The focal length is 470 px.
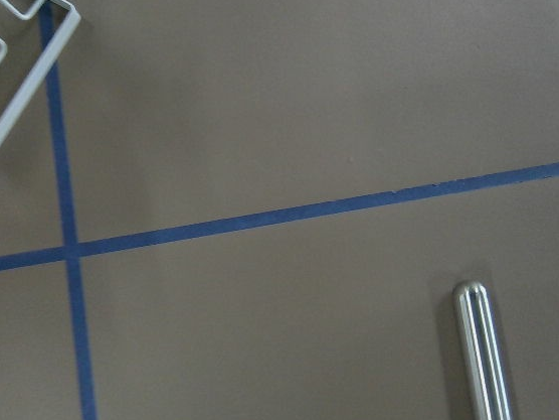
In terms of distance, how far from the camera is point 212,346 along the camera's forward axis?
27.7cm

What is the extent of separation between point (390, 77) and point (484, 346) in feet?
0.57

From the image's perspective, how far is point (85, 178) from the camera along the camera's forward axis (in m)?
0.28

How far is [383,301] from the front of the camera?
284 mm

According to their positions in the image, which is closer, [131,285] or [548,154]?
[131,285]

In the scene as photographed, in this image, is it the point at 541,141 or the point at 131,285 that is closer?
the point at 131,285

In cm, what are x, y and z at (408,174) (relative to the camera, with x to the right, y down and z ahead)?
(7.9, -2.2, 28.8)

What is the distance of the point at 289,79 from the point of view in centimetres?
28.6

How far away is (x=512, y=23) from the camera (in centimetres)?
29.8

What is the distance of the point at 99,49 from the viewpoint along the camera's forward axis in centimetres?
28.5

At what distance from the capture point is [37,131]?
0.28 metres

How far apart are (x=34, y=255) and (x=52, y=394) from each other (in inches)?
3.19

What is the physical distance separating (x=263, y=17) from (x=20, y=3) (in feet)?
0.49

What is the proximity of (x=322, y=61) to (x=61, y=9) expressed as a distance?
6.41 inches

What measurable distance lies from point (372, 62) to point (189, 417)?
0.24 meters

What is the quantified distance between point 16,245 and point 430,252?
9.75 inches

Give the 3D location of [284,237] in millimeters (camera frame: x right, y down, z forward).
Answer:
(3, 16, 283)

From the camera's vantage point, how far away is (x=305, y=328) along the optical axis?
28.1 cm

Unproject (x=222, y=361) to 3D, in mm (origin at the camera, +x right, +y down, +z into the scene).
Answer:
(-34, 89, 277)

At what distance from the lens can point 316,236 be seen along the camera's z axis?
284 millimetres
